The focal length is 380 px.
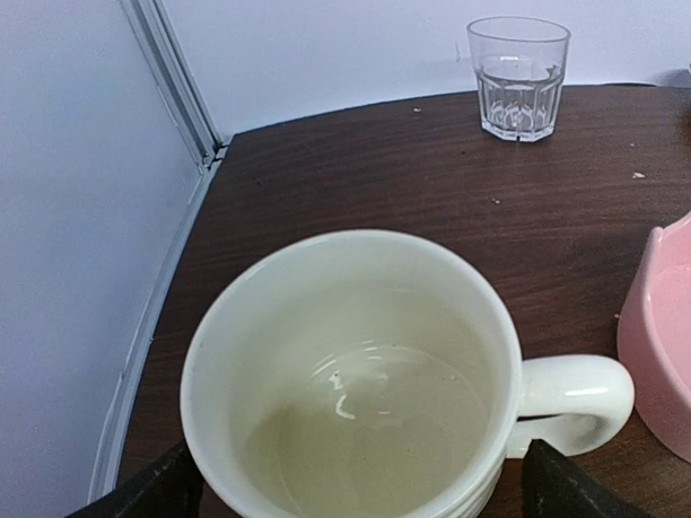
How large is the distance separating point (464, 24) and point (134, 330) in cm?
43.0

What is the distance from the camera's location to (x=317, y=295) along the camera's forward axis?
11.9 centimetres

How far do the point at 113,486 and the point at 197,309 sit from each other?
0.124m

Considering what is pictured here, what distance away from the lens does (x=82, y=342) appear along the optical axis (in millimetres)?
222

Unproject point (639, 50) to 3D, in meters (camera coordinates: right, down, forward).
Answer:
(0.355, -0.260, 0.319)

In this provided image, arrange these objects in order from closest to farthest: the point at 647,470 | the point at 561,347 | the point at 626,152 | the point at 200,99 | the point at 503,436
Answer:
the point at 503,436 < the point at 647,470 < the point at 561,347 < the point at 626,152 < the point at 200,99

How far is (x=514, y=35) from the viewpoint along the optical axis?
0.263 meters

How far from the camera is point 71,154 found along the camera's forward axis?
0.770ft

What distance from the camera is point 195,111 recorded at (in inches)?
15.99

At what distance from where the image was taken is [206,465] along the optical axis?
2.96 inches

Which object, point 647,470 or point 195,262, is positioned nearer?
point 647,470

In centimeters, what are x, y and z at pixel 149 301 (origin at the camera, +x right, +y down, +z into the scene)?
(-17.2, 3.7, 30.3)

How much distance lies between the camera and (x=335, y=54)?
1.207 feet

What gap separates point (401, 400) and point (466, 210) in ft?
0.464

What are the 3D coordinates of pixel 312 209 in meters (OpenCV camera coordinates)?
(-0.024, -0.036, 0.276)

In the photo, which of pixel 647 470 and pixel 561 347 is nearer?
pixel 647 470

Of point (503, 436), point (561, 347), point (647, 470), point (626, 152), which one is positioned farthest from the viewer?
point (626, 152)

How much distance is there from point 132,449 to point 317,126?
32.5 centimetres

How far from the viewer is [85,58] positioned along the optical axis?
0.808 ft

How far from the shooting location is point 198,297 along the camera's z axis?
0.240 meters

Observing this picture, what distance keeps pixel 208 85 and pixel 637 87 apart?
507mm

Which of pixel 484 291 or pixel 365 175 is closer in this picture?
pixel 484 291

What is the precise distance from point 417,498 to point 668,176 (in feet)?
0.967
